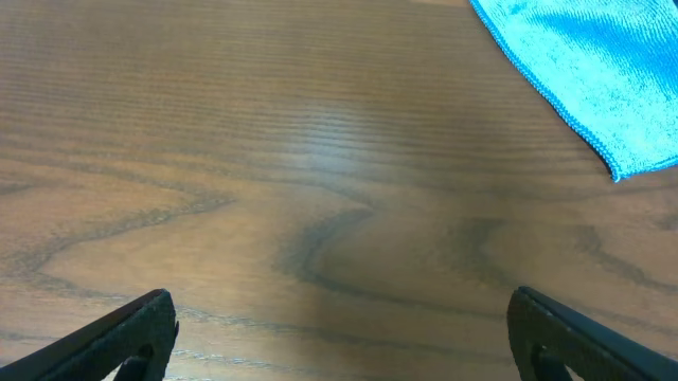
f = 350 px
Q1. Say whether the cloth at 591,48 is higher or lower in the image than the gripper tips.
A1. The cloth at 591,48 is higher in the image.

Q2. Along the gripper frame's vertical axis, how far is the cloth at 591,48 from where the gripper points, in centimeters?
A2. The up/down offset of the cloth at 591,48 from the tool axis, in the gripper's own frame, is 6.2 cm up.

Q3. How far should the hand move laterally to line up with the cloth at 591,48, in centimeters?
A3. Roughly 18.1 cm to the right for the cloth at 591,48.

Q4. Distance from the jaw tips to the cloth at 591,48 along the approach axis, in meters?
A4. Still 0.192 m.

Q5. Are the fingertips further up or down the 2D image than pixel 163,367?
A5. In the 2D image, the fingertips appear further up.

